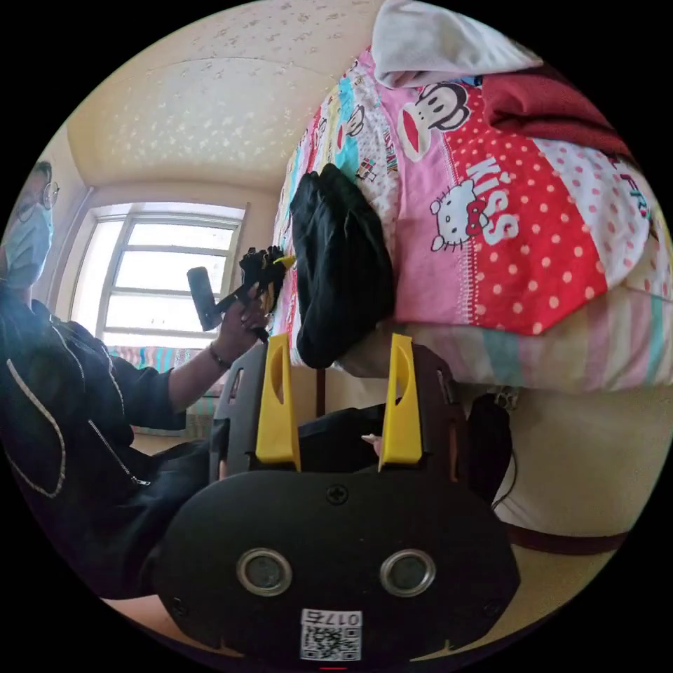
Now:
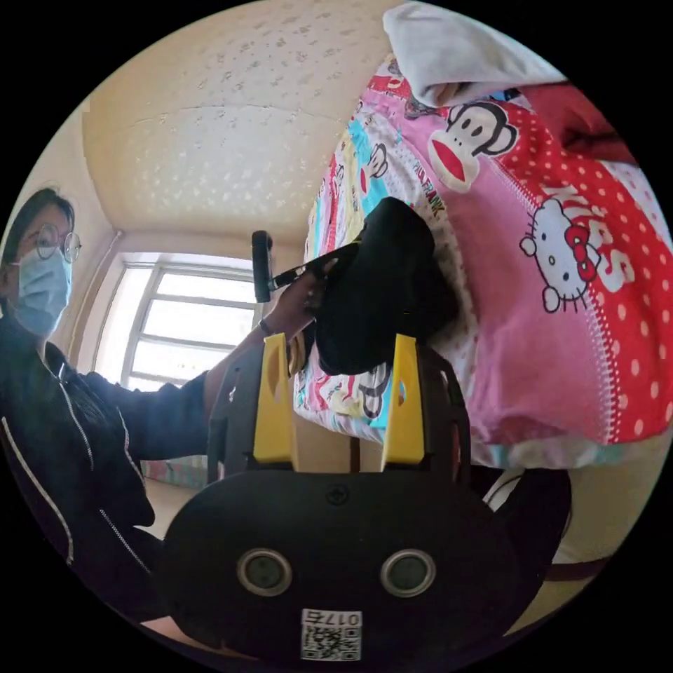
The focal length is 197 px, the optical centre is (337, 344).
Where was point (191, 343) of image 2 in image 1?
[162, 292]
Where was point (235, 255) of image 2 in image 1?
[209, 201]
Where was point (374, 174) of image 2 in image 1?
[350, 133]
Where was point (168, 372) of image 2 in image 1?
[141, 325]
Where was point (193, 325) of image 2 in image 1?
[165, 274]
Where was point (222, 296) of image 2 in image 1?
[194, 243]
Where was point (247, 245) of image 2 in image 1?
[222, 191]
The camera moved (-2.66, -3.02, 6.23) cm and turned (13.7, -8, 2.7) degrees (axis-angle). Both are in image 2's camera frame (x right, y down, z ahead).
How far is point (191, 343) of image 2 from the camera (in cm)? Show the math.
Match in image 1: (162, 292)
Lens distortion: too large to triangulate
Depth by eye: about 133.7 cm
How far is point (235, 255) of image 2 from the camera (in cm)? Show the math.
Match in image 1: (209, 201)
Lens distortion: too large to triangulate
Depth by eye: about 150.0 cm
